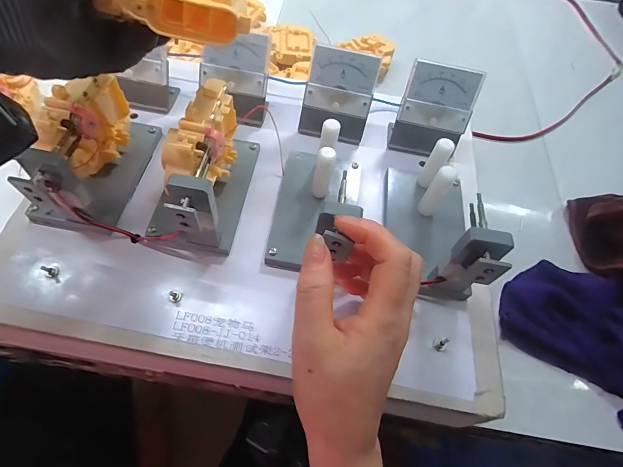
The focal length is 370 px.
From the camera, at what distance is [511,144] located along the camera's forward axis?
1.704 feet

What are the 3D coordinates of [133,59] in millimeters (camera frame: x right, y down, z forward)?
(-121, -118, 248)

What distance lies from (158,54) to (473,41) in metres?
0.518

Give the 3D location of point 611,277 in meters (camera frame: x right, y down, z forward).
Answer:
(0.304, 0.045, 0.396)

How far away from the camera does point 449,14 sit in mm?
659

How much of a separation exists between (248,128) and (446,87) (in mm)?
192

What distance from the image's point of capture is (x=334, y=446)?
20.9 centimetres

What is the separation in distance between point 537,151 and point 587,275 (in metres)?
0.184

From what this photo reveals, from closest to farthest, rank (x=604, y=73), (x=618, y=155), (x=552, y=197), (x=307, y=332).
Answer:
(x=307, y=332)
(x=552, y=197)
(x=618, y=155)
(x=604, y=73)

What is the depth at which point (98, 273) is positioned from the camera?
282 millimetres

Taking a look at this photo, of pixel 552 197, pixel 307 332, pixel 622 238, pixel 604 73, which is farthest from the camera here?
pixel 604 73

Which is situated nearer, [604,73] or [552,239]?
[552,239]

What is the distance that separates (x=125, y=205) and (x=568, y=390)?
1.433 feet

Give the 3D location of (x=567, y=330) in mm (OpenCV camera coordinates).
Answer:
(240, 92, 365)

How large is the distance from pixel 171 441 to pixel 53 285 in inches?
30.47

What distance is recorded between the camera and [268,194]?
34.0cm

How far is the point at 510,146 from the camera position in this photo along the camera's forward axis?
518mm

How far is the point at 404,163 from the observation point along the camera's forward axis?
0.377 meters

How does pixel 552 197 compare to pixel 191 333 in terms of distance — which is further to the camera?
pixel 552 197

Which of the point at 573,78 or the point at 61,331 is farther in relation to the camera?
the point at 573,78

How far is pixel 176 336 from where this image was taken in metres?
0.265

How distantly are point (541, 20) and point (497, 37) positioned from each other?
112 millimetres

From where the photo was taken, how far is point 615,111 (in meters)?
0.601
